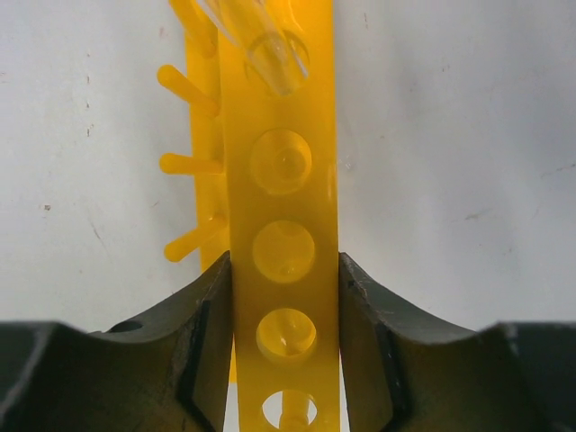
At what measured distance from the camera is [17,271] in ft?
0.76

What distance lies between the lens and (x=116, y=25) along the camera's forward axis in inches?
8.18

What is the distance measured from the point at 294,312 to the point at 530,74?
0.610ft

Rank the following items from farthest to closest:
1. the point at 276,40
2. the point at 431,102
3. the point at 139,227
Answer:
the point at 139,227
the point at 431,102
the point at 276,40

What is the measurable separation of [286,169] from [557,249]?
0.18 metres

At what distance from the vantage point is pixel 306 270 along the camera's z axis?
0.412 ft

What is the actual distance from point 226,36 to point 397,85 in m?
0.12

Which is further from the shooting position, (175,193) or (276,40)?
(175,193)

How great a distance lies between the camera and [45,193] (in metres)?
0.22

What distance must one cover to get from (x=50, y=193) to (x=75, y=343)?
22.6 centimetres

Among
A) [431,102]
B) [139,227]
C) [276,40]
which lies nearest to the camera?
[276,40]

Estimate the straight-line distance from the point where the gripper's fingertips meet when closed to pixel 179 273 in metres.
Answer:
0.10

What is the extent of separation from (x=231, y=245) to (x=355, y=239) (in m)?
0.11

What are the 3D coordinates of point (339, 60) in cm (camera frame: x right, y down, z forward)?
(2.8, -9.1, 20.1)

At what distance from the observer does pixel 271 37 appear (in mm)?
114

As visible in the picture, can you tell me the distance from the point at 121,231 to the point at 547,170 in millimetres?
258

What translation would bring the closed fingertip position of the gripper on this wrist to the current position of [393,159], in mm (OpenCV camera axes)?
(62, -52, 56)

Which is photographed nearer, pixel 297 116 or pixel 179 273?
pixel 297 116

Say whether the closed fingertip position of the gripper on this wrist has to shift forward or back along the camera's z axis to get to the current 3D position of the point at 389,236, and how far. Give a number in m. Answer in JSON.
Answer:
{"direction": "forward", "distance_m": 0.061}

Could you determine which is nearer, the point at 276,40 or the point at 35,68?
the point at 276,40

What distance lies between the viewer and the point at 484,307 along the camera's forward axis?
0.694 feet

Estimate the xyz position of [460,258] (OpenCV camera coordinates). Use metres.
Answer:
(0.101, 0.024, 0.209)

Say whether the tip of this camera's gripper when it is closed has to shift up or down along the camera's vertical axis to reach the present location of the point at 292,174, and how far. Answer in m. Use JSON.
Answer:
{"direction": "up", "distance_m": 0.033}

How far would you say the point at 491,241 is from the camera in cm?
20.6

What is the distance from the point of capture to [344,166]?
20.8cm

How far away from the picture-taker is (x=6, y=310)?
0.24m

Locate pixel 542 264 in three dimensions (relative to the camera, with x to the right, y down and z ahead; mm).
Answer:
(148, 27, 206)
